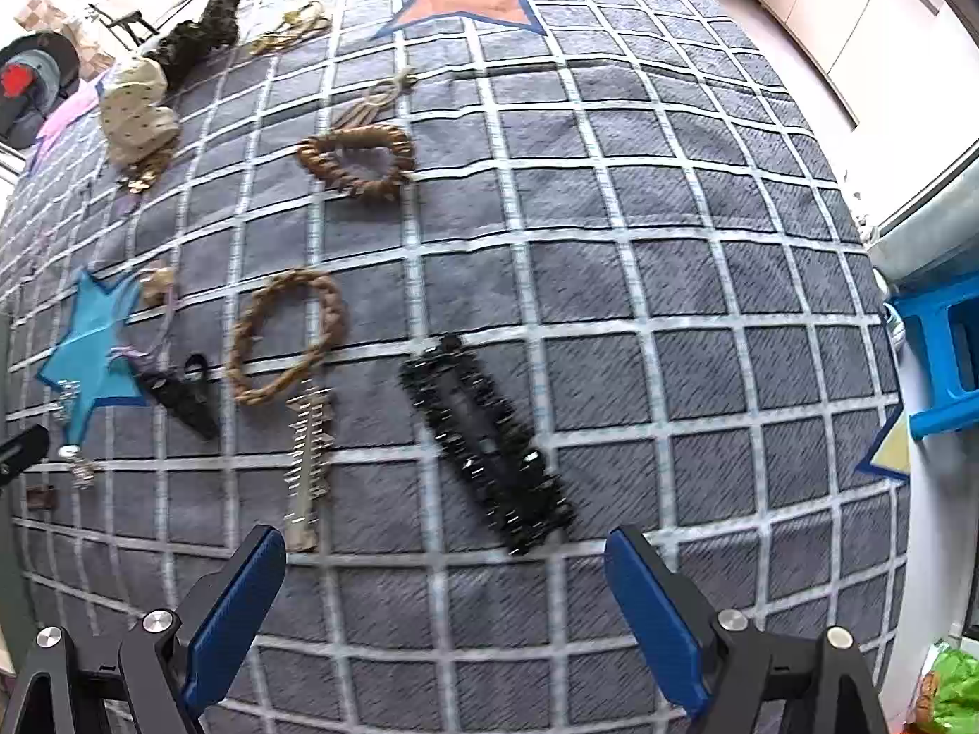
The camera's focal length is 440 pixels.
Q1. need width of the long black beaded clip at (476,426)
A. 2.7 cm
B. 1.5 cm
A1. A

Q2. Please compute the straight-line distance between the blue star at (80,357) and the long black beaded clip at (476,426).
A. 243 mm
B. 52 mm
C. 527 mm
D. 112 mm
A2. A

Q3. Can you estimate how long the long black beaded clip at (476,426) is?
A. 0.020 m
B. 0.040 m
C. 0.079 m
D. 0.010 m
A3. C

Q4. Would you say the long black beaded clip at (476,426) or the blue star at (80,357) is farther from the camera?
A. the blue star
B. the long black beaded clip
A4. A

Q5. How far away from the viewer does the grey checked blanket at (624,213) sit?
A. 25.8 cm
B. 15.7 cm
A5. B

